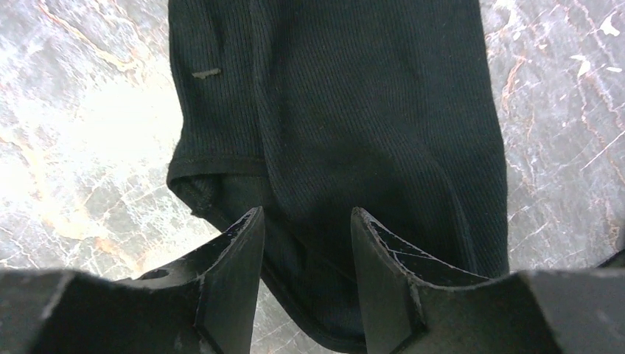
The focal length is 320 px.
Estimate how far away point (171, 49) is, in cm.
15.0
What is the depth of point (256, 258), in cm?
11.7
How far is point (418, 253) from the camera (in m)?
0.092
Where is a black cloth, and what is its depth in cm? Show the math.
Location: (334, 95)
Opposite edges: (168, 176), (505, 176)
Apparent size = 505 - 168 = 337 px
True size ≈ 16.0 cm
Distance from the camera = focal length · true size / apparent size = 320 · 16.0 / 337 = 15.2 cm
